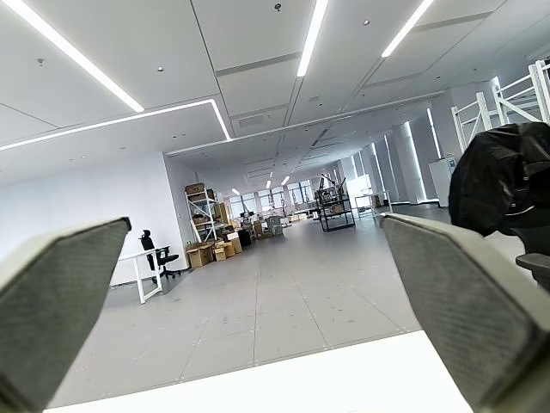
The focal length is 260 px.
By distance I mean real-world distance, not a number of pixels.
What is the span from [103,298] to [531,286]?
10.7 centimetres

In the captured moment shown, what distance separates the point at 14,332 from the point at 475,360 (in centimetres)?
9.5

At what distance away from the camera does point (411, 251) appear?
0.08 meters

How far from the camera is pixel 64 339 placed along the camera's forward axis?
62 millimetres

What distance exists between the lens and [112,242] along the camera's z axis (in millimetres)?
85

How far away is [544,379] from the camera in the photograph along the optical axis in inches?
1.73

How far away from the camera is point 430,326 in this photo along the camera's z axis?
72 mm

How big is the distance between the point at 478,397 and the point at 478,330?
15 mm

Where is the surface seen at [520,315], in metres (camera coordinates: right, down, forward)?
(0.044, 0.017, 0.046)

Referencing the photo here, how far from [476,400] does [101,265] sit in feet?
0.34

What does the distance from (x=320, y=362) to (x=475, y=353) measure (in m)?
0.37

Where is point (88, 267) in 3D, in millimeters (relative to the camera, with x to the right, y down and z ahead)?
(-51, 13, 72)

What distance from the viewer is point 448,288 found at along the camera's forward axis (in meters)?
0.06

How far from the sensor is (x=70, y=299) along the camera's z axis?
6.4cm

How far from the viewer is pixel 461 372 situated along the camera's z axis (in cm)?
6.2

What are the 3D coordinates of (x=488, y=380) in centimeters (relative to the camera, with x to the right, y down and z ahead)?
(4.5, 3.4, 5.3)

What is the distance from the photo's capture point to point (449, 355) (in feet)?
0.21

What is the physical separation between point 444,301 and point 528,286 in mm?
18
